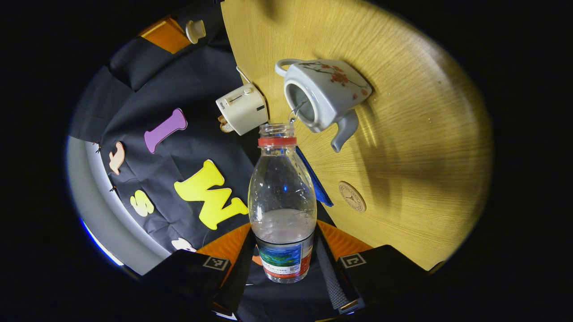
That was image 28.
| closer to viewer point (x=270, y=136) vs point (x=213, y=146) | Point (x=270, y=136). |
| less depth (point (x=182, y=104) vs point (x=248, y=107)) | Point (x=248, y=107). |
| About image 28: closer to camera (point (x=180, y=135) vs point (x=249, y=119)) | Point (x=249, y=119). |
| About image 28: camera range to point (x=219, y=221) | 64.3 cm. |
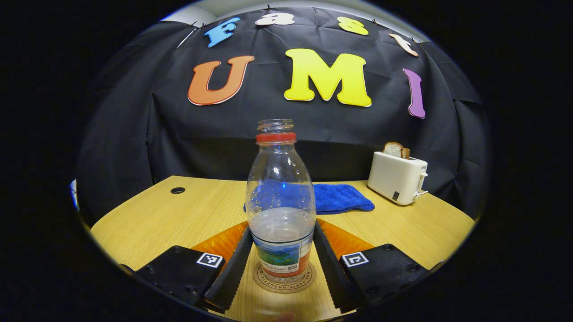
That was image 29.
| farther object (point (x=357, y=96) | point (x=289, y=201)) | Point (x=357, y=96). |
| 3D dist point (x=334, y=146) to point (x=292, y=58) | 42.8 cm. |
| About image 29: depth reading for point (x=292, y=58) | 40.9 cm. |
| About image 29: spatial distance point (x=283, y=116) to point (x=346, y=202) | 36.0 cm. |
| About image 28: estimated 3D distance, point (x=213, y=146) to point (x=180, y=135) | 21.2 cm. |
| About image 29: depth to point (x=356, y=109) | 43.6 cm. |
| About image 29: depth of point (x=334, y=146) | 46.6 cm. |
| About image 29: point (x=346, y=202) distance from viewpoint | 33.3 cm. |
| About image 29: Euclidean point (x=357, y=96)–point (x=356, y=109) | 6.2 cm. |
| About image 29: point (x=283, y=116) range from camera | 45.5 cm. |
